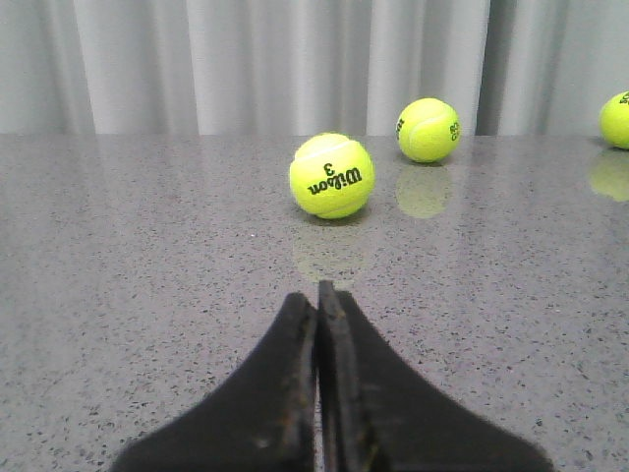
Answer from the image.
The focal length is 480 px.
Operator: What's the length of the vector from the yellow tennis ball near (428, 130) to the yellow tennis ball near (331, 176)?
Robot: 18.0 centimeters
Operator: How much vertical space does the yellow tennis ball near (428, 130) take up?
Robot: 6.2 centimeters
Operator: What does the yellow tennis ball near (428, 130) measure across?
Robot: 6.5 centimeters
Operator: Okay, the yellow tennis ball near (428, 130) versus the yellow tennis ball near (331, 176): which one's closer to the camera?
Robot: the yellow tennis ball near (331, 176)
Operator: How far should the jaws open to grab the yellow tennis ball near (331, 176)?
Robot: 6.3 centimeters
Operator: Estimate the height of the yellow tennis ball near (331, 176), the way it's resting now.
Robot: 6.3 centimeters
